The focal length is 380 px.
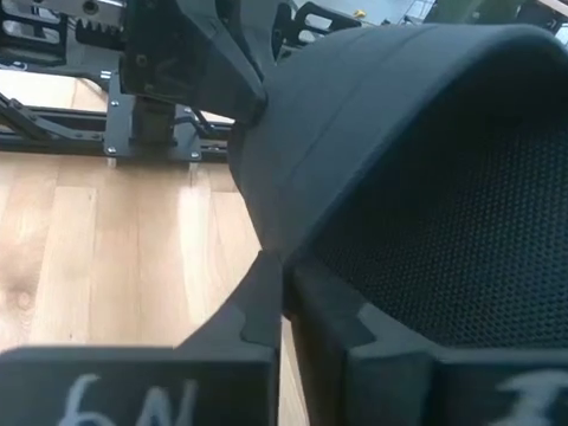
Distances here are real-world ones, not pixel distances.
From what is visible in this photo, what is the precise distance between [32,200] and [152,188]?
0.453 feet

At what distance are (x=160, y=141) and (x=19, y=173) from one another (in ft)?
0.578

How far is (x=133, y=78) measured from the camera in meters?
0.172

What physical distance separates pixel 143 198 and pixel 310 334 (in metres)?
0.433

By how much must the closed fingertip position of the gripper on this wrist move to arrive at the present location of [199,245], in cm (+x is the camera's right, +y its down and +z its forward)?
(-10.0, 2.0, 33.3)

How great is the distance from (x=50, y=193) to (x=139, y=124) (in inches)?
5.53

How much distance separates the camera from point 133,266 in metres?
0.395

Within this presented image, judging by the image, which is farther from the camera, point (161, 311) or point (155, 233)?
point (155, 233)

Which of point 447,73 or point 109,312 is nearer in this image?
point 447,73

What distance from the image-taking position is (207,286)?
0.408 metres

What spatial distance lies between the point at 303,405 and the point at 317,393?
1.020 feet

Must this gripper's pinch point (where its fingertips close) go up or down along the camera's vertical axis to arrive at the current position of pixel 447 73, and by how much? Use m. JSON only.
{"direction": "up", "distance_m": 0.053}

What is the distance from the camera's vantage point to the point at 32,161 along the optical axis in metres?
0.451

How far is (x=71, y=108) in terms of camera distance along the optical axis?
1.715 feet

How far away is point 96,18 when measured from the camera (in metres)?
0.162

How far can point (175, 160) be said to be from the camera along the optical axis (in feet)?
1.669

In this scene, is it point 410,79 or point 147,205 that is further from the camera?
point 147,205

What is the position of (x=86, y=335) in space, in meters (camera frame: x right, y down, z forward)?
(-0.180, 0.112, 0.332)

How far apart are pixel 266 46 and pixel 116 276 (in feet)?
1.000

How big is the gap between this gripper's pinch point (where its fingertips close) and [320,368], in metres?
0.041

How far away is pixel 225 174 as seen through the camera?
1.781ft

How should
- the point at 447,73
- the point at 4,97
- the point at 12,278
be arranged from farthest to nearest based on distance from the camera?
the point at 4,97, the point at 12,278, the point at 447,73

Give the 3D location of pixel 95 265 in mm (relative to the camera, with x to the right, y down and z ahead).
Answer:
(-198, 55, 382)

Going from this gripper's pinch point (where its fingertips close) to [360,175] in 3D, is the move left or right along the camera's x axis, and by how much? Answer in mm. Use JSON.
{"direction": "right", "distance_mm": 19}

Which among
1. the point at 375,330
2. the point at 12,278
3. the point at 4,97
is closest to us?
the point at 375,330

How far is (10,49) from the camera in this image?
15.0cm

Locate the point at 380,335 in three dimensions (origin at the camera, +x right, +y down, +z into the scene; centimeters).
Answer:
(1.5, 1.9, 6.2)
